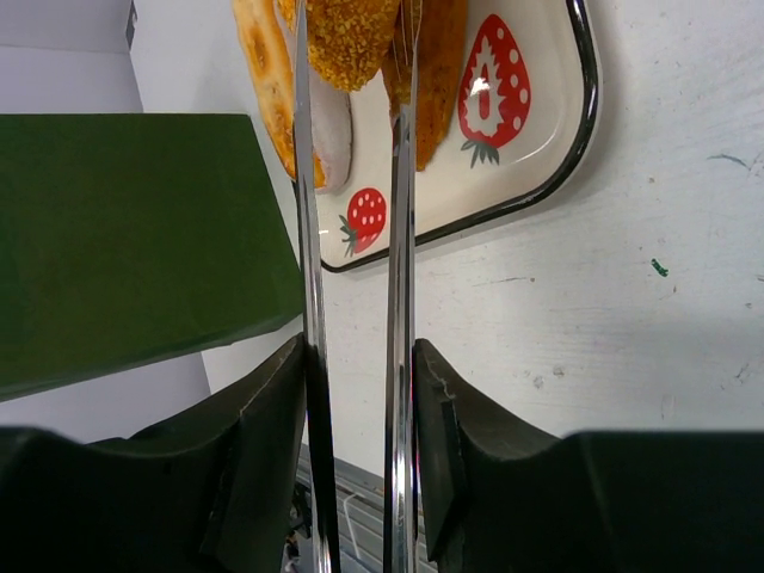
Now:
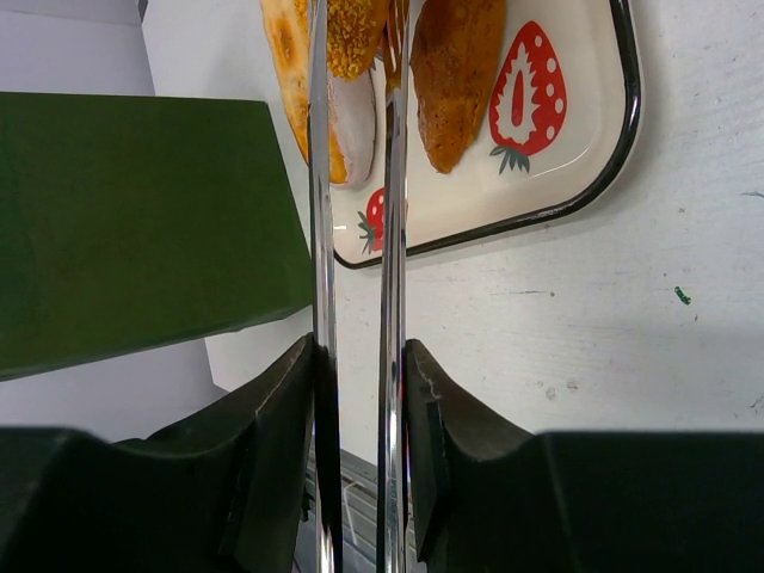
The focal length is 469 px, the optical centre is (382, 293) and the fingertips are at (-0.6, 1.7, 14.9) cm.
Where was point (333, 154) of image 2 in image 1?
[313, 159]
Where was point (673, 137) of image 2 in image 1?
[637, 108]
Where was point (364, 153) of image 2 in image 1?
[341, 155]
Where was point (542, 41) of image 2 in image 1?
[504, 33]
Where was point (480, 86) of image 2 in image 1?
[447, 81]
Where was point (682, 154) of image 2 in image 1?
[647, 124]
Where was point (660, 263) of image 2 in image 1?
[635, 236]
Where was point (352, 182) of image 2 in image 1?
[331, 185]
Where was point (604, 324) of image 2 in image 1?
[585, 304]
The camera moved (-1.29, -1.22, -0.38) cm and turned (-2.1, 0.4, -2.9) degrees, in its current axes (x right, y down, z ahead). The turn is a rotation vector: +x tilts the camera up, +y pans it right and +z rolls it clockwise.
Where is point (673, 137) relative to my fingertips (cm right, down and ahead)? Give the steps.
Match in image 1: (637, 108)
Lens distortion: small
With the camera's turn undone = (637, 108) rotated by (2.1, -0.4, 2.9) degrees = (646, 102)
Parallax in y = 102 - 137 = -35 px
Pixels from centre = 102 - 293 = -191 px
Depth = (focal length * move down - pixels from centre * move ahead) / parallax = (469 * (-1.22) - (-191) * (-0.38)) / (-35) = (-572.18 - 72.58) / (-35) = -644.76 / (-35) = 18.4 cm
Right of the camera ≈ 11.6 cm
Down from the camera ≈ -6.2 cm
From the fingertips = (right, down, depth) - fingertips = (11.6, -6.2, 18.4) - (-0.6, 1.7, 14.9) = (12.2, -7.9, 3.5) cm
Is that point where the fingertips would close? no
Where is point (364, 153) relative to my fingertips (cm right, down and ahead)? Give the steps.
Match in image 1: (341, 155)
Lens distortion: small
With the camera's turn undone = (341, 155) rotated by (2.1, -0.4, 2.9) degrees = (345, 134)
Parallax in x = 345 - 364 = -19 px
Pixels from centre = 345 - 382 = -37 px
Depth = (focal length * move right - pixels from centre * move ahead) / parallax = (469 * (-1.29) - (-37) * (-0.38)) / (-19) = (-605.01 - 14.06) / (-19) = -619.07 / (-19) = 32.6 cm
Right of the camera = (x - centre x) * depth / focal length = (364 - 382) * 32.6 / 469 = -1.3 cm
Down from the camera = (y - centre y) * depth / focal length = (153 - 293) * 32.6 / 469 = -9.7 cm
From the fingertips = (right, down, depth) - fingertips = (-1.3, -9.7, 32.6) - (-0.6, 1.7, 14.9) = (-0.7, -11.4, 17.7) cm
Is that point where the fingertips would close? no
